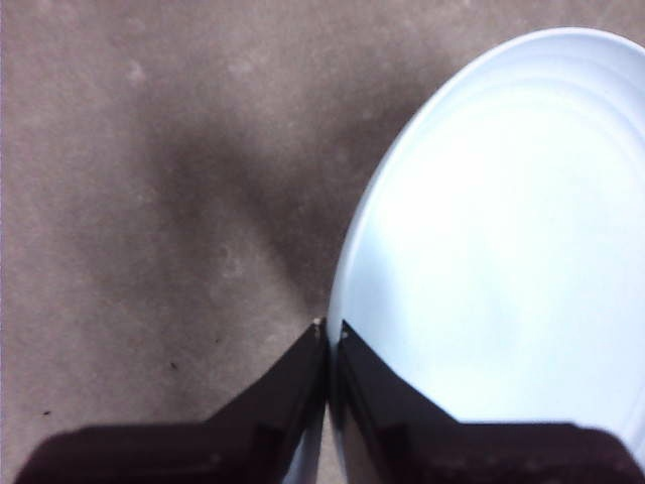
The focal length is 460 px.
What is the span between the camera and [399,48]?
0.354 metres

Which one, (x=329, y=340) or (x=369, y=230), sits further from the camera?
(x=369, y=230)

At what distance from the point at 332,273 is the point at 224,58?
0.177 metres

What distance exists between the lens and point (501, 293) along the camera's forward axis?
0.569 feet

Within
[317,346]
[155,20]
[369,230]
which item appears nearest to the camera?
[317,346]

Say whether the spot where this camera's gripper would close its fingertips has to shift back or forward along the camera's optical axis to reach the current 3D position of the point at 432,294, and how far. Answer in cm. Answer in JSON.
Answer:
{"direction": "forward", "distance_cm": 3.0}

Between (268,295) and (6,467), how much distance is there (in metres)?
0.176

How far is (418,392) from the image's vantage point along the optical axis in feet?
0.292

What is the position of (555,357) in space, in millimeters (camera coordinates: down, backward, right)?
(45, -183, 89)

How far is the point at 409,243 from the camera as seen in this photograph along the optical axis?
0.515 feet

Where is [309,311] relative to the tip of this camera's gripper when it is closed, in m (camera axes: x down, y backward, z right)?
(0.018, -0.165, -0.013)

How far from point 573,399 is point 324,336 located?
12.5 centimetres

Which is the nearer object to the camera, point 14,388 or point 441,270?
point 441,270

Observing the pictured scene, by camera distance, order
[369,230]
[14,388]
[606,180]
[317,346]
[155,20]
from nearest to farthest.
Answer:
1. [317,346]
2. [369,230]
3. [606,180]
4. [14,388]
5. [155,20]

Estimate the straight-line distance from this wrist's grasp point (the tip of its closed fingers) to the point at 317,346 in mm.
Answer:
22

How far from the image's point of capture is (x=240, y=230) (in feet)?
1.002

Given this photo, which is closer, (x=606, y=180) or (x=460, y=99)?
(x=460, y=99)

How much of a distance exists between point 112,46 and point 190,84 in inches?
2.44

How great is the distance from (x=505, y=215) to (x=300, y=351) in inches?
4.05

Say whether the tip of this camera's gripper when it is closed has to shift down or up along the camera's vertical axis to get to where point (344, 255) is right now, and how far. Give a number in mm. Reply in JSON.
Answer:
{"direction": "up", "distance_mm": 23}

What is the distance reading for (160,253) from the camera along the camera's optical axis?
29.6cm

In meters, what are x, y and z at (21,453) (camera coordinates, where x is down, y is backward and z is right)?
(0.120, -0.261, -0.177)

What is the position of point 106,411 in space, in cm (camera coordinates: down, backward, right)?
(10.0, -27.1, -13.2)

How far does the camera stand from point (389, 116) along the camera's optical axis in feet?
1.112

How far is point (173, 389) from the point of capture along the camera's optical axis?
27.8 cm

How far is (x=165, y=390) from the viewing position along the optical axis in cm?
27.8

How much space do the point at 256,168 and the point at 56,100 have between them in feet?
0.469
